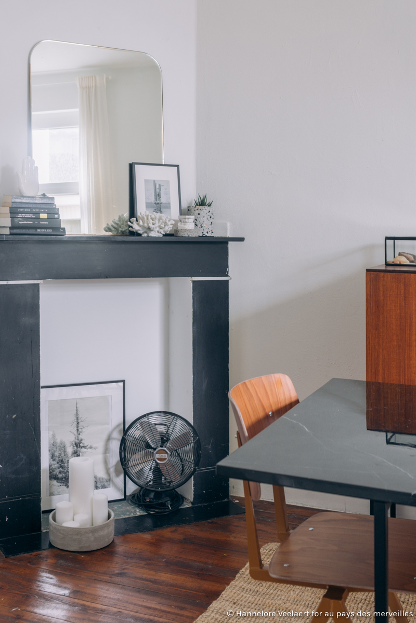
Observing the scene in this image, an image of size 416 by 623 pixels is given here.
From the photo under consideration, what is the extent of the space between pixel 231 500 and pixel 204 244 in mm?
1356

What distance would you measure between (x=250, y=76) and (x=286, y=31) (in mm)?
266

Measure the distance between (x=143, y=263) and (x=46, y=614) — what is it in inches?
59.5

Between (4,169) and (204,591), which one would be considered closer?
(204,591)

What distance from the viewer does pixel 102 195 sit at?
2.77 m

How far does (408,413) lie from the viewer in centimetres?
160

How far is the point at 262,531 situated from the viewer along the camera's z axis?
262cm

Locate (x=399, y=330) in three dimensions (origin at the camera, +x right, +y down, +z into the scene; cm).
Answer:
(73, 7, 217)

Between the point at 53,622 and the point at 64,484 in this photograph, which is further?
the point at 64,484

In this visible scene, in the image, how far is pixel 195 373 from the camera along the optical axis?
2857 millimetres

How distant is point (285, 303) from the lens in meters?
2.92

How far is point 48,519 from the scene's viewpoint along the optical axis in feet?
8.91

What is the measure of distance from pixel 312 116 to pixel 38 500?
2.23m

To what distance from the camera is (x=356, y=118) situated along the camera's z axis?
8.80ft

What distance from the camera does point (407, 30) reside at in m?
2.55

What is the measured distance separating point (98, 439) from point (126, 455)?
0.57 feet

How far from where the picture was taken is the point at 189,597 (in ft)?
6.87

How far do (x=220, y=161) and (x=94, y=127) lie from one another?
68 centimetres

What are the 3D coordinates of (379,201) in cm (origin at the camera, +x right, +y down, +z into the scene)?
(81, -52, 267)

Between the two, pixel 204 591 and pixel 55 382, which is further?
pixel 55 382

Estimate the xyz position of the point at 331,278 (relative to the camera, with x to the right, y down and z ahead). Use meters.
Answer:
(0.61, -0.16, 2.80)
